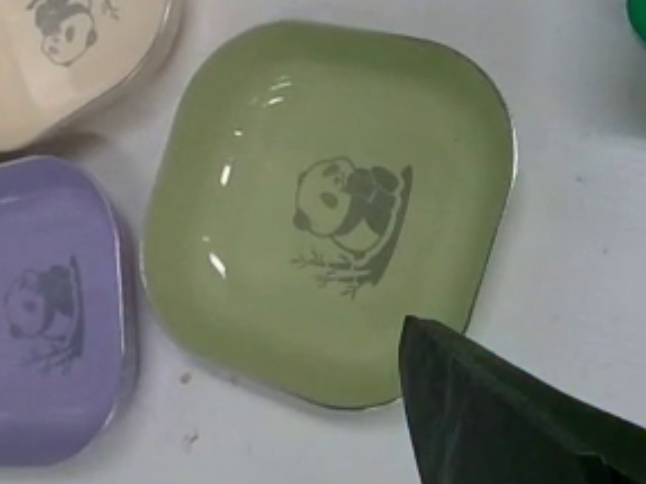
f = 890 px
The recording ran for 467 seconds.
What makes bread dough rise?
Usually yeast

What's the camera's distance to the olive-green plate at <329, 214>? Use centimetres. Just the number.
38.0

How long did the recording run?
467 seconds

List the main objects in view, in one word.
Plates

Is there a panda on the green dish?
Yes, there is.

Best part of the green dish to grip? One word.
Rim

